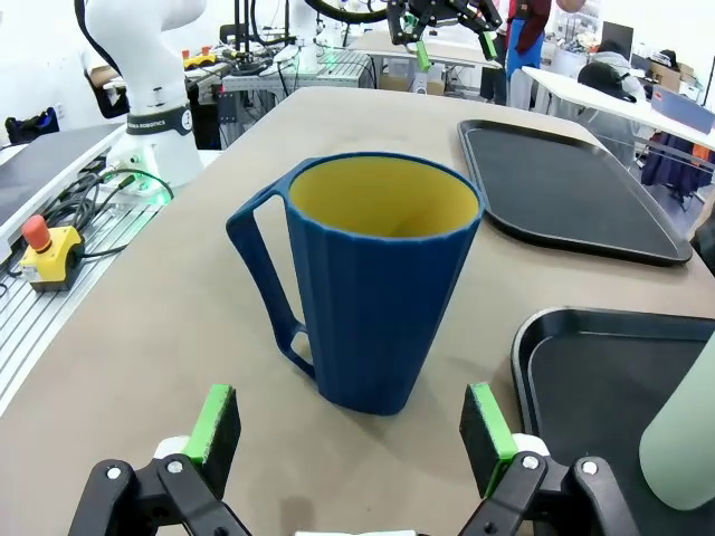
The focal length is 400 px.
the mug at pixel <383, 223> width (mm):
101
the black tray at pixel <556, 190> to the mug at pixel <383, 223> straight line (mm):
333
